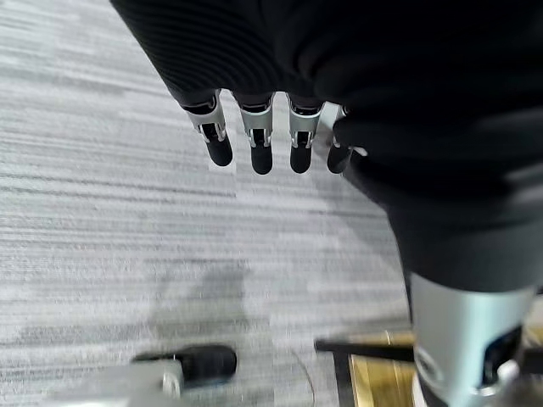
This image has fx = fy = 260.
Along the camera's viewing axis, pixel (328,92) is 6.4 centimetres out.
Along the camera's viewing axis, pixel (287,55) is 6.4 centimetres out.
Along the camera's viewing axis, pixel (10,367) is 44.4 centimetres out.
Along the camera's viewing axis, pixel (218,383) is 49.2 centimetres out.
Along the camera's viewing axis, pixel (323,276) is 67.3 centimetres out.
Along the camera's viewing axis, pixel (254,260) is 63.3 centimetres out.
